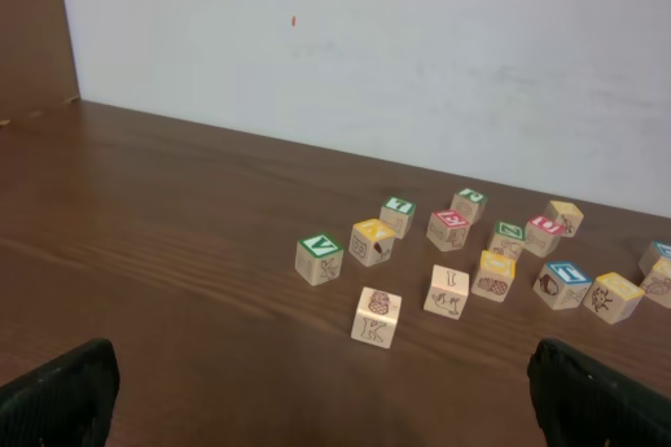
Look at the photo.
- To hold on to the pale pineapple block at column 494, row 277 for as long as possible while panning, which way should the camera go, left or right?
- right
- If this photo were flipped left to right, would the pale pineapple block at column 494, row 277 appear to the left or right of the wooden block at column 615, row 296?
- right
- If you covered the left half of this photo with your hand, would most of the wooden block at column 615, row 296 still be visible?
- yes
